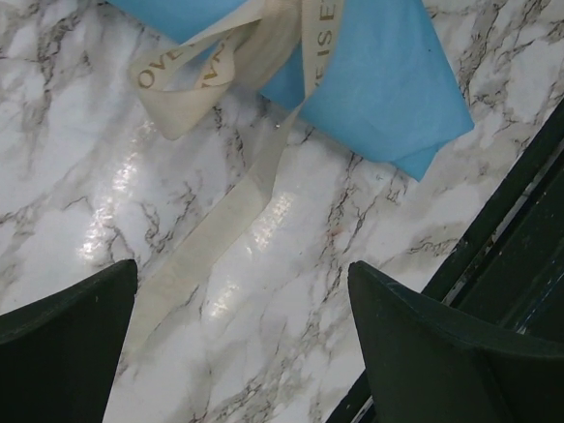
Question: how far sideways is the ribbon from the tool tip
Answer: right by 7 millimetres

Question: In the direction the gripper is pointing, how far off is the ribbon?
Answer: 101 millimetres

